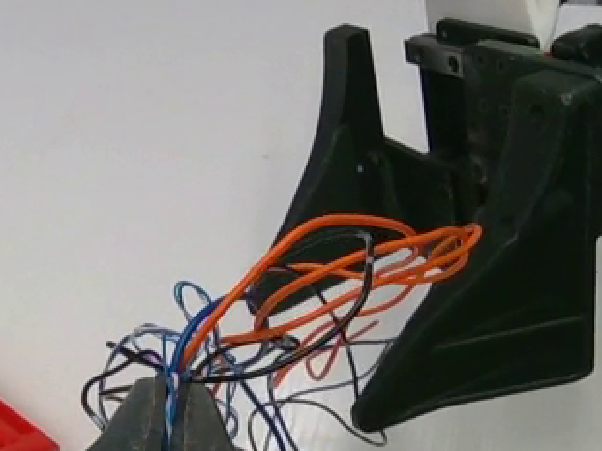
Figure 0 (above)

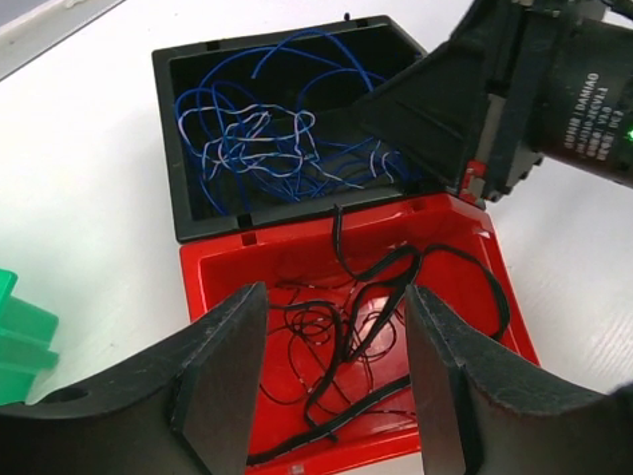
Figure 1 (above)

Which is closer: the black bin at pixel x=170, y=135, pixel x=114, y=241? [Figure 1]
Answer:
the black bin at pixel x=170, y=135
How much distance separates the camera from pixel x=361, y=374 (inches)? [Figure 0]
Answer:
18.1 inches
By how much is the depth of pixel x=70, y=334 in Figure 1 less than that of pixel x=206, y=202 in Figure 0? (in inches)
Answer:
8.7 inches
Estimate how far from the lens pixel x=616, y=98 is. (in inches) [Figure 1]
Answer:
6.9 inches
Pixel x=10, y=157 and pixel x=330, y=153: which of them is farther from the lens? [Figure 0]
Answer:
pixel x=10, y=157
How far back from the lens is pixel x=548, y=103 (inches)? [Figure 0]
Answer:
8.8 inches
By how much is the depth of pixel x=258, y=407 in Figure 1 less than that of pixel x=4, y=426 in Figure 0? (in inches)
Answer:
4.1 inches
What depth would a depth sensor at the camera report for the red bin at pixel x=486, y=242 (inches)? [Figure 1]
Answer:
11.8 inches
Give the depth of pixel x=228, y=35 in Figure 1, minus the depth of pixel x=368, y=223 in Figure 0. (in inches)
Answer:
3.3 inches
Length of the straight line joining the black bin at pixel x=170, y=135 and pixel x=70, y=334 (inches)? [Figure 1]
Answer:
5.5 inches
